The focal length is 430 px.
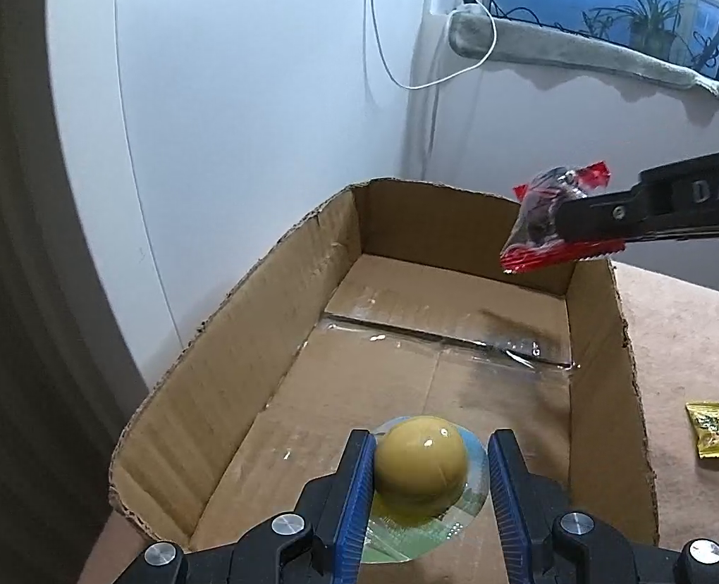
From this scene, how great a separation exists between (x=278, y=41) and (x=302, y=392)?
228 mm

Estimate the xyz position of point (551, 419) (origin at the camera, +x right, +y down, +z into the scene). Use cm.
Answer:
(9.8, 6.5, 20.0)

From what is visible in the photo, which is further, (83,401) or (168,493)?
(83,401)

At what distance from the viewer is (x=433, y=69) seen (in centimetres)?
65.1

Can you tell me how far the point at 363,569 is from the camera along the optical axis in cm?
14.2

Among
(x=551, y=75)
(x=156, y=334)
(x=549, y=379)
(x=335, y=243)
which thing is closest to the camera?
(x=156, y=334)

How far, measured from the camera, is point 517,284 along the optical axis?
0.967 ft

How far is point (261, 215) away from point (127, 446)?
210 mm

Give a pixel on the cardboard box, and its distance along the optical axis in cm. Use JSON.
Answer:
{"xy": [610, 356], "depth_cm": 17.3}

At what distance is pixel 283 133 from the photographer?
30.8cm

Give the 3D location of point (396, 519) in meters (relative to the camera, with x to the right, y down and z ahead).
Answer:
(0.008, 0.061, 0.104)

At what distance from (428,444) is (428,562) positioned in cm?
7.7

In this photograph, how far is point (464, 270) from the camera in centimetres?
30.5

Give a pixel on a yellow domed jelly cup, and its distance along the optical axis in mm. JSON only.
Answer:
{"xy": [421, 462], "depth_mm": 101}

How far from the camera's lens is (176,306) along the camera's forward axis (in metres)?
0.226

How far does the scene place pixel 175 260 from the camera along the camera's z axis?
0.220 m

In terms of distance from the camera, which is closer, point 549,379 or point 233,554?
point 233,554

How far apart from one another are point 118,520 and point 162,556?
13.8 cm

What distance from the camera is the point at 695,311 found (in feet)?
0.911

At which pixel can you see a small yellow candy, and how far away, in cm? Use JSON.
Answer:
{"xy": [713, 430], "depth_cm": 17.7}
